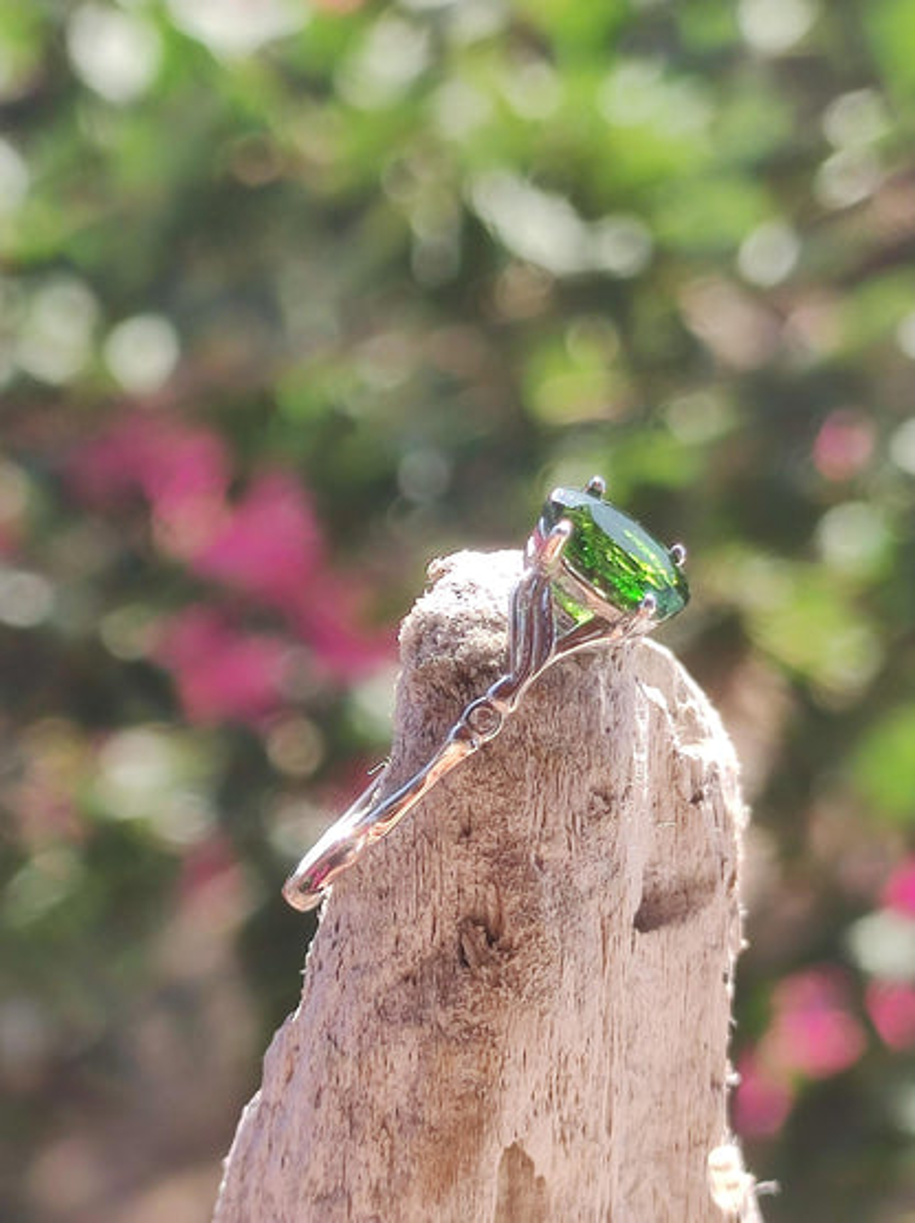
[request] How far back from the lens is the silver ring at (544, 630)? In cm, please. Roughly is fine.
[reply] 15 cm.
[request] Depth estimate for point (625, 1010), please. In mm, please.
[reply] 154 mm.
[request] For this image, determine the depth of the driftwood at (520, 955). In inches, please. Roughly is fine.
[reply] 6 in.
